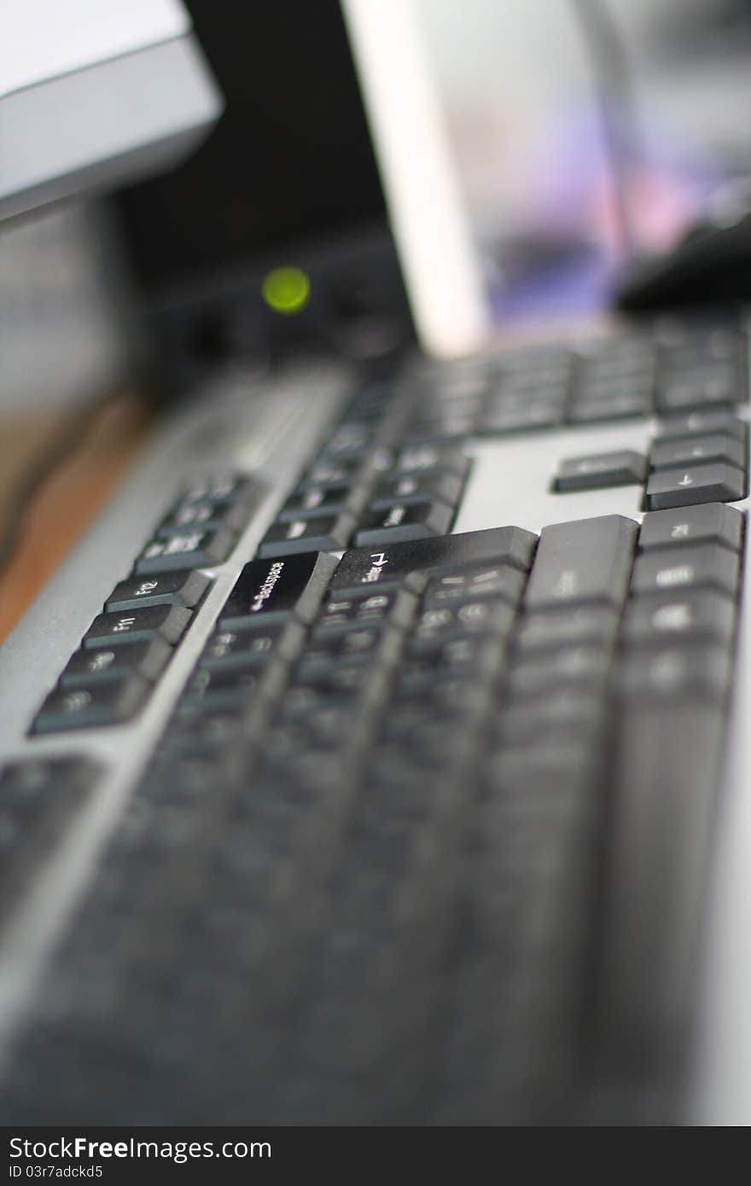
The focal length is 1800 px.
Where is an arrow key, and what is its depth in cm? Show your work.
Position in the image: (694, 486)
Endpoints: (647, 492), (745, 479)
Size in pixels = sqrt((745 - 647)**2 + (492 - 479)**2) = 99 px
True size ~ 1.7 cm
Depth = focal length * true size / size in pixels = 1800 * 1.7 / 99 = 30.9 cm
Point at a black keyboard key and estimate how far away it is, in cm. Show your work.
Position in the image: (657, 893)
Endpoints: (636, 1121), (668, 698)
Size in pixels = sqrt((668 - 636)**2 + (1121 - 698)**2) = 424 px
True size ~ 5.2 cm
Depth = focal length * true size / size in pixels = 1800 * 5.2 / 424 = 22.1 cm
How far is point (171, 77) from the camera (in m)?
0.370
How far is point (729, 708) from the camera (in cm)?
24.9
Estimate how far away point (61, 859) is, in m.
0.241
